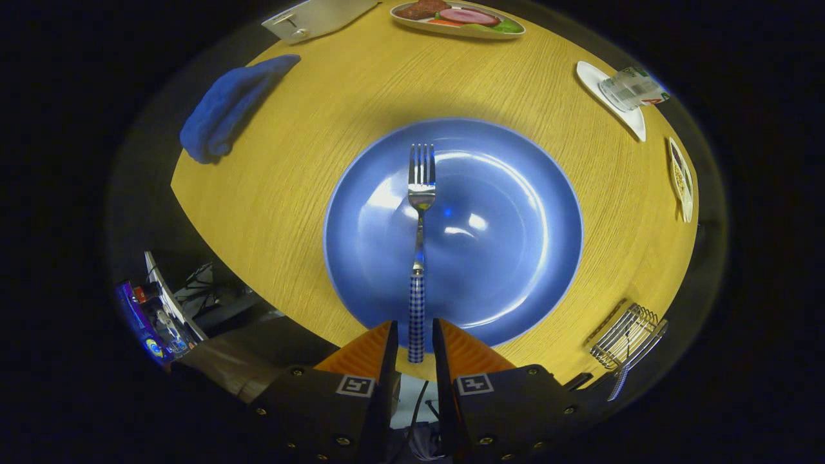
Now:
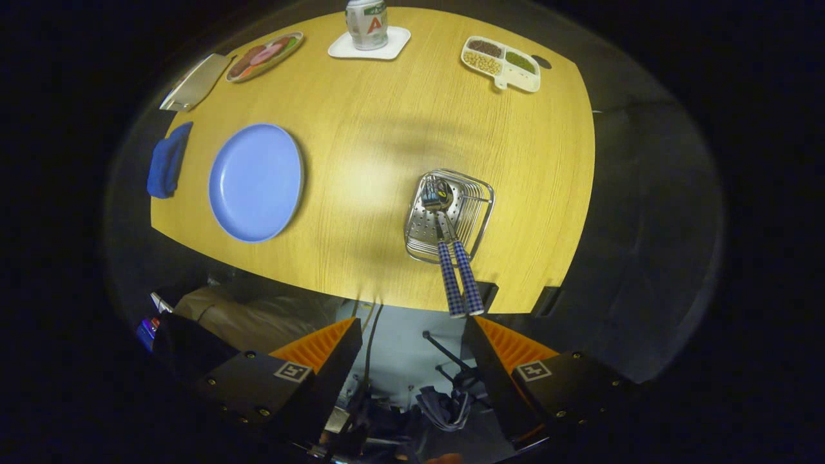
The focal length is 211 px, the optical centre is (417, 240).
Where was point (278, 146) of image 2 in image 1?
[537, 195]
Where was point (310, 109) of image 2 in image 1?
[580, 157]
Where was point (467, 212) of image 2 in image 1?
[627, 331]
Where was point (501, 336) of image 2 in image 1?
on the gripper
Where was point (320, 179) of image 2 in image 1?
hidden
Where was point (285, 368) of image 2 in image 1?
on the gripper
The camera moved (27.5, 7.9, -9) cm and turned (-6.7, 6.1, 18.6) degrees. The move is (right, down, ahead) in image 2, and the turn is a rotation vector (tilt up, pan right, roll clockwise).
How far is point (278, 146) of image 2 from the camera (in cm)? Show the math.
Same point in image 1: (537, 195)
Lens distortion: too large to triangulate
Depth ~ 24.1 cm
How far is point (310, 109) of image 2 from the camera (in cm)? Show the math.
Same point in image 1: (580, 157)
Lens distortion: too large to triangulate
Depth ~ 23.9 cm
